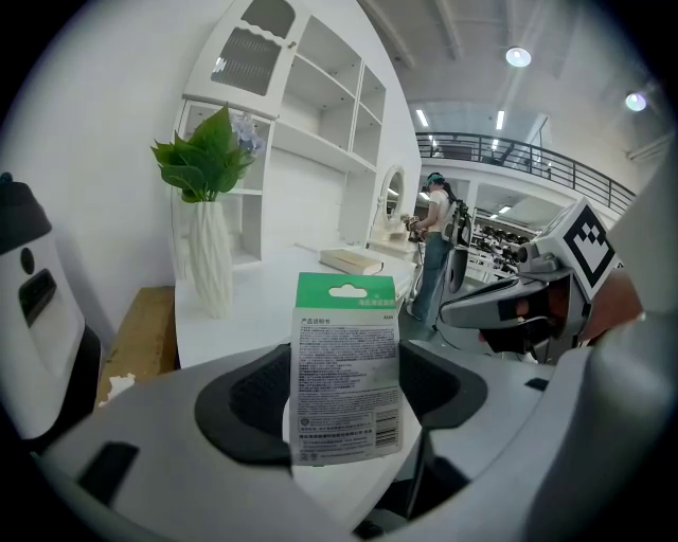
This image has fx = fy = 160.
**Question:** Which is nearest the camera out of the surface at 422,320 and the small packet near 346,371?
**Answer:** The small packet near 346,371 is nearer.

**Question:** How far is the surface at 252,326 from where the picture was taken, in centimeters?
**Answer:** Roughly 26.3 cm from the viewpoint.

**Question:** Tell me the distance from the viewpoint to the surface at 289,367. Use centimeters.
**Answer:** About 7.7 cm.

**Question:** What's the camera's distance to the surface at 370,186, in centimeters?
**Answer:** It's 96.5 cm away.

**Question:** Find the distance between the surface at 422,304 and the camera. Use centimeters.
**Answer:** I'd estimate 153.0 cm.

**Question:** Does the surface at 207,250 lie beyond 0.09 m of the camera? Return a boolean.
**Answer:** True

